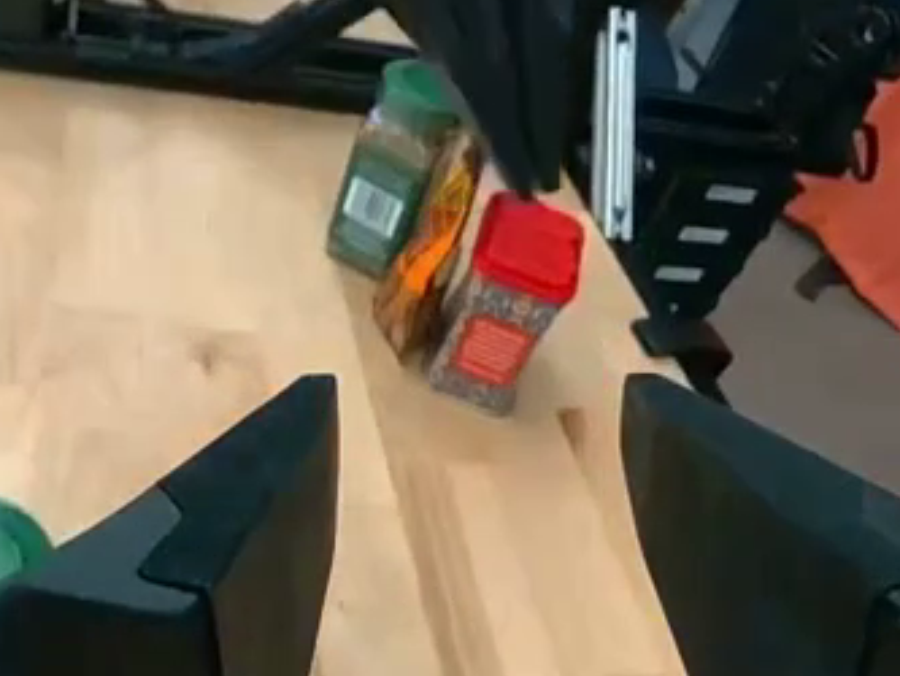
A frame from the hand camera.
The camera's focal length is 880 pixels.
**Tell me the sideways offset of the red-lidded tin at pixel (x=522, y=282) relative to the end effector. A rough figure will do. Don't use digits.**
Right four centimetres

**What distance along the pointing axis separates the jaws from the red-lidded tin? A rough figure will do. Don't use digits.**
Twenty-five centimetres

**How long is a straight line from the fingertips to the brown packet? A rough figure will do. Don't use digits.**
Thirty centimetres

